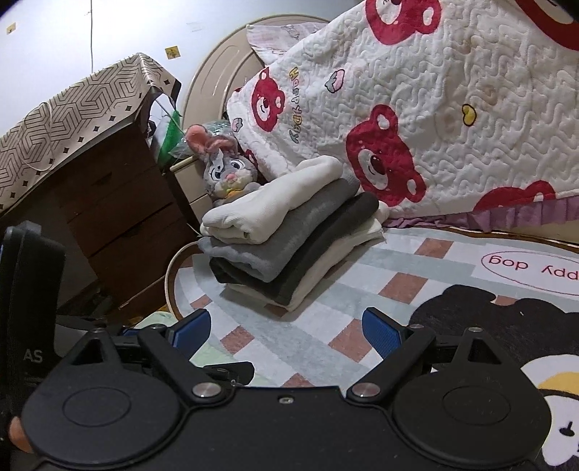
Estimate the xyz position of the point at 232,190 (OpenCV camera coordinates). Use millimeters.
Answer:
(-183, -214, 935)

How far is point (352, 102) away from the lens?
1.964 feet

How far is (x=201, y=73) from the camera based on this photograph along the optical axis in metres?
1.240

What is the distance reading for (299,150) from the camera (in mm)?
881

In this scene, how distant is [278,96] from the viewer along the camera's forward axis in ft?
2.739

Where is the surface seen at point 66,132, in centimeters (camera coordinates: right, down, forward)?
(-62.5, -33.7, 53.1)

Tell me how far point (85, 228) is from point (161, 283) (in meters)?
0.323

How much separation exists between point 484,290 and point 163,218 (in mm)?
880

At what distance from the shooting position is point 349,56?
544 millimetres

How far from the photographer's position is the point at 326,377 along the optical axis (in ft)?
1.205

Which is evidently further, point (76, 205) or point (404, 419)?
point (76, 205)

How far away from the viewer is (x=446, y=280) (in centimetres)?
42.3

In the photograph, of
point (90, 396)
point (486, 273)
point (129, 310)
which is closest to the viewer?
point (90, 396)

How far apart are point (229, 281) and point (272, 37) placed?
1.496 meters

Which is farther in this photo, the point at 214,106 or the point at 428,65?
the point at 214,106

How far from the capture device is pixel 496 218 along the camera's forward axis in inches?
17.35

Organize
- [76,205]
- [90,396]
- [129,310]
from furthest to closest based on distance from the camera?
[129,310], [76,205], [90,396]

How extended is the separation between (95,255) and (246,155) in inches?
27.82

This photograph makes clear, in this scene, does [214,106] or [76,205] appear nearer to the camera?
[76,205]

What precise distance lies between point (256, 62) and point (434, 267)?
5.021ft

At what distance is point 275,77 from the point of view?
0.820 m

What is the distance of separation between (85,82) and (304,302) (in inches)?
34.31

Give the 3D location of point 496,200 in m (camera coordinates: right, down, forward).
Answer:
(0.435, -0.101, 0.421)
